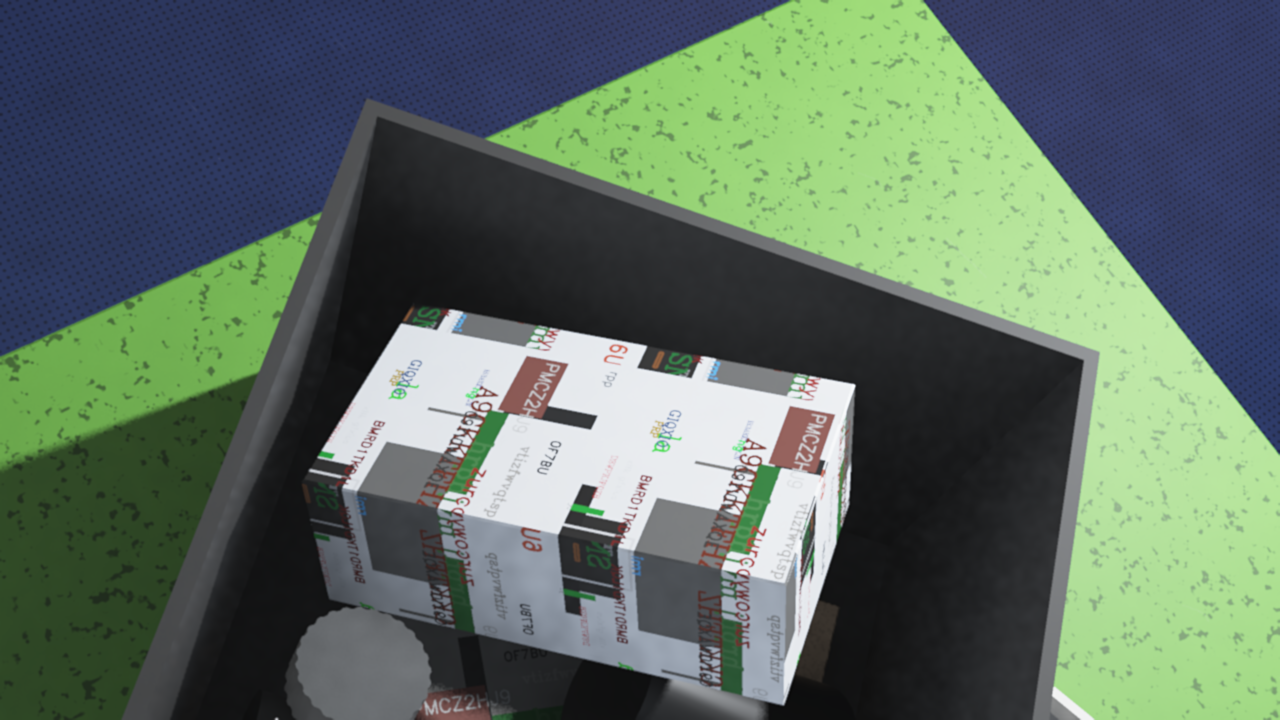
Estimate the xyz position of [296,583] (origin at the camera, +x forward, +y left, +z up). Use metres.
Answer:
(0.822, 0.155, -0.101)

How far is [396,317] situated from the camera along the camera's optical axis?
817 millimetres

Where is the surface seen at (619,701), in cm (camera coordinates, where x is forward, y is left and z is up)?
(73.8, 0.8, -13.8)

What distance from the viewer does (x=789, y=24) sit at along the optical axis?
1.029m

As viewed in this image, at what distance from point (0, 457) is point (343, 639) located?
237 millimetres

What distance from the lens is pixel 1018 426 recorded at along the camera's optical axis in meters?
0.762

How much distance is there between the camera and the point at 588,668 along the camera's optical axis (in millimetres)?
771

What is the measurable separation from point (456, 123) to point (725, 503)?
1.352 meters

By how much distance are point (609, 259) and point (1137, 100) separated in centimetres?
157.9

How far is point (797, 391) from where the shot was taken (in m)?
0.669

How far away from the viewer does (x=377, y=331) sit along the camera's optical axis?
83.3cm

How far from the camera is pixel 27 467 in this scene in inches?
32.23

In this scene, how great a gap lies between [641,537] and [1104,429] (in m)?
0.422

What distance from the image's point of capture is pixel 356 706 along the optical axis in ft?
2.160

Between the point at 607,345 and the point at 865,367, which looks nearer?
the point at 607,345

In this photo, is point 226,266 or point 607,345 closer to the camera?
point 607,345

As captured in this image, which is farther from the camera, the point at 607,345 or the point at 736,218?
the point at 736,218

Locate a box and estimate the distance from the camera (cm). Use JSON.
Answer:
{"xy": [587, 498], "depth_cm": 63.3}
